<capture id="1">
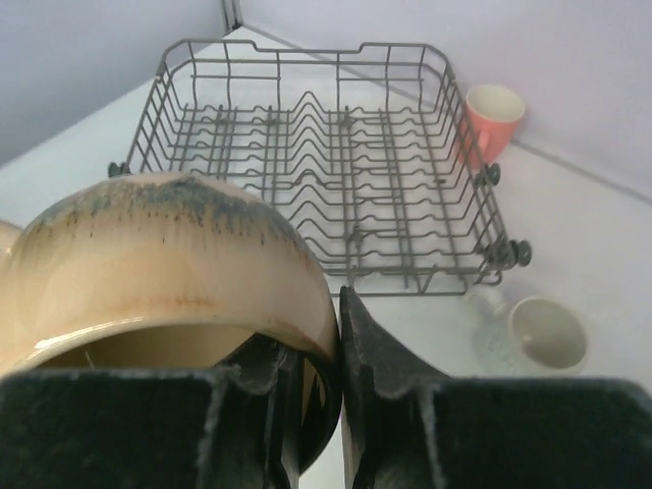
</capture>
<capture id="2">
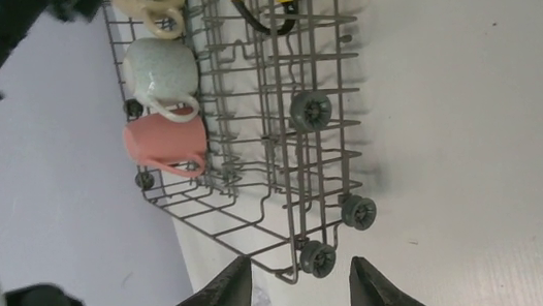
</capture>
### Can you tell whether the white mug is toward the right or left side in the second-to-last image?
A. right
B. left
A

